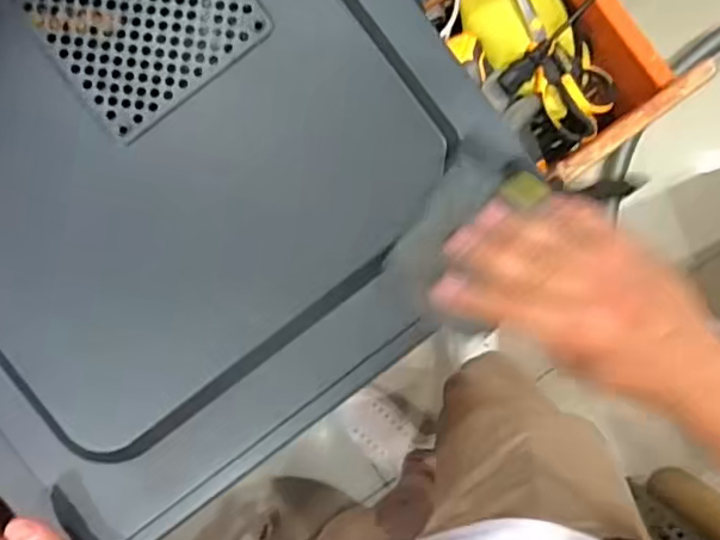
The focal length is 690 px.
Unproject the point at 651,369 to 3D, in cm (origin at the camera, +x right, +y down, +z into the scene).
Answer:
(17.2, 5.9, 40.8)

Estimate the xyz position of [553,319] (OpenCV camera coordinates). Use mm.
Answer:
(114, 29, 408)

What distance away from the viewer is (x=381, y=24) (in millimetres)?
431

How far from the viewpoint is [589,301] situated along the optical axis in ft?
1.306

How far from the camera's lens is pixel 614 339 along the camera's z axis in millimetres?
403

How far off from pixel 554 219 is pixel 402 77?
128 millimetres

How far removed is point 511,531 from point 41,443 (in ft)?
1.090

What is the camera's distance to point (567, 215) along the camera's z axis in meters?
0.420

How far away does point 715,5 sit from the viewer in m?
1.526

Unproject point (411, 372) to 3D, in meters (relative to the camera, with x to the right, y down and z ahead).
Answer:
(0.097, 0.191, 1.293)

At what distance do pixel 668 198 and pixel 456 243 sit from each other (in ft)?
3.460

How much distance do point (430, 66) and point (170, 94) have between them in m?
0.162

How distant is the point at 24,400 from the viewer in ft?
1.453

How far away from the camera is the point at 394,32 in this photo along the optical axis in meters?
0.430

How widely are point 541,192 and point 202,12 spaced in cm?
23.6

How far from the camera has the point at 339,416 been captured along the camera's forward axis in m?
1.301

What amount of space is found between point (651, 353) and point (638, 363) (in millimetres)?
11

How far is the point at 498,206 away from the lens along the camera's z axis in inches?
16.61
